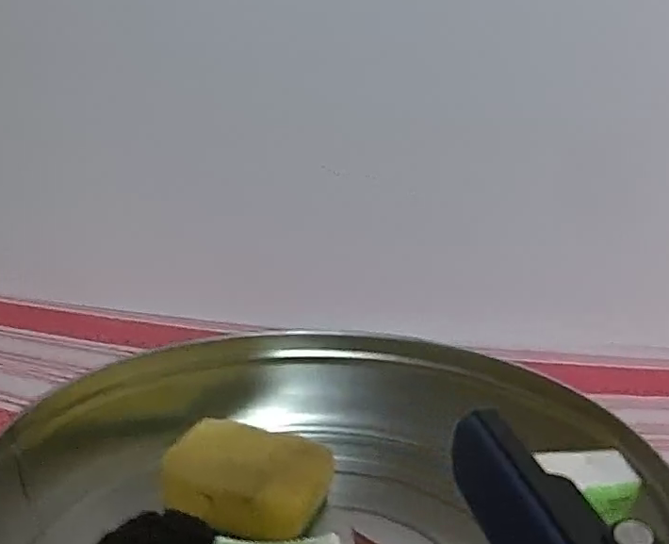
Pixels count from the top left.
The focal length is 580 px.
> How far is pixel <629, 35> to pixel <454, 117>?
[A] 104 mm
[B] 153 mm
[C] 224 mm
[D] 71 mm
[B]
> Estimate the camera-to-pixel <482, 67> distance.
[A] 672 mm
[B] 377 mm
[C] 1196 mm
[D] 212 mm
[B]
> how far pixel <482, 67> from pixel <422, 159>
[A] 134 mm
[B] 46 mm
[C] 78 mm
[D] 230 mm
[C]
